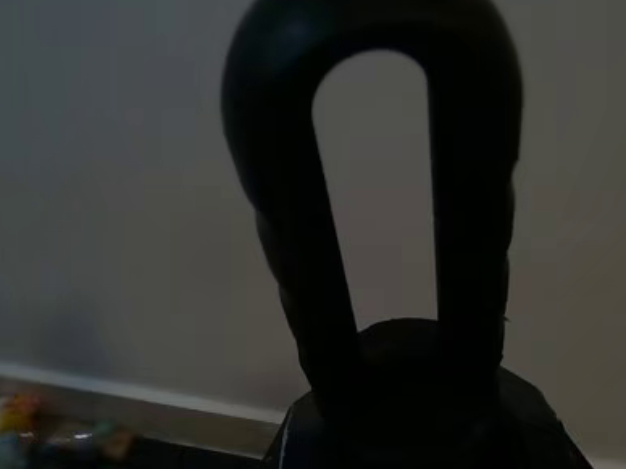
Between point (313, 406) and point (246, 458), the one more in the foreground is point (313, 406).
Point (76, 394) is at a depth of 0.855m.
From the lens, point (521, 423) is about 0.075m away.
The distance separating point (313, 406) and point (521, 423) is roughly 0.026m.
